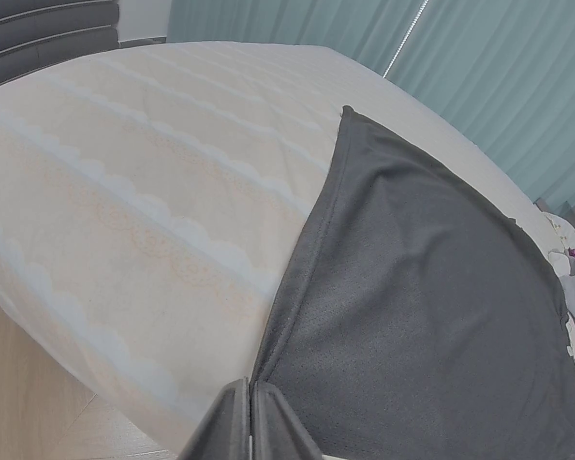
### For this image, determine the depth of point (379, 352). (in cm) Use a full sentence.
From where the picture was taken, point (379, 352) is about 12.9 cm away.

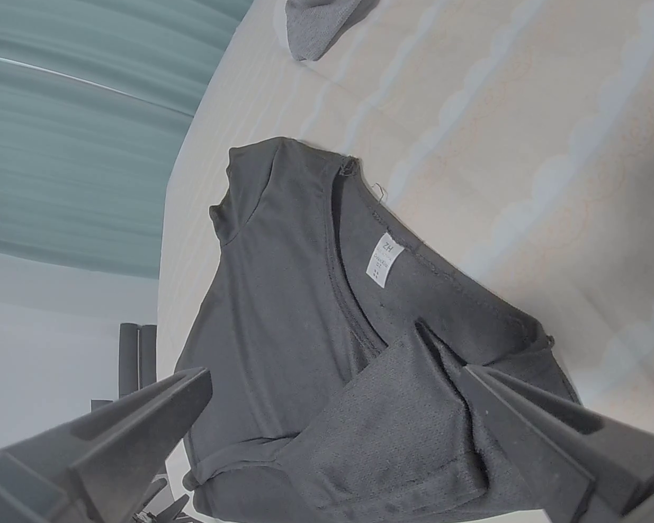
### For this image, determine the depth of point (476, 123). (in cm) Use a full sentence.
From where the picture was taken, point (476, 123) is about 13.5 cm away.

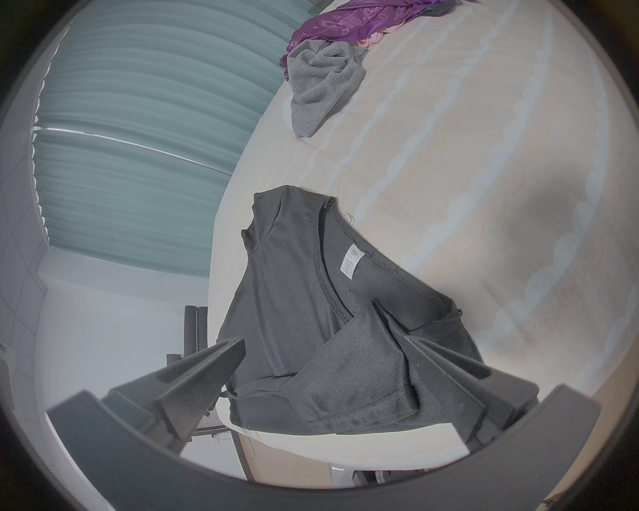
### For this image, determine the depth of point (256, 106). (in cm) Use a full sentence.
From where the picture was taken, point (256, 106) is about 102.4 cm away.

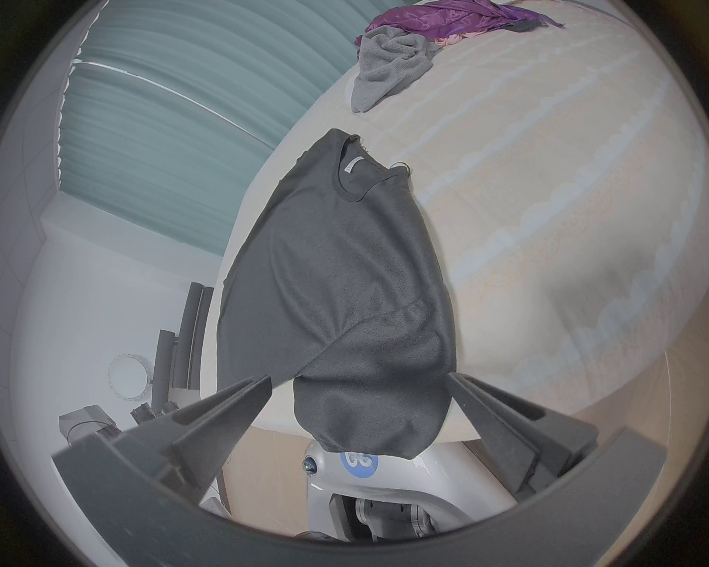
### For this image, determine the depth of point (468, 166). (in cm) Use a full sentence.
From where the picture was taken, point (468, 166) is about 13.2 cm away.

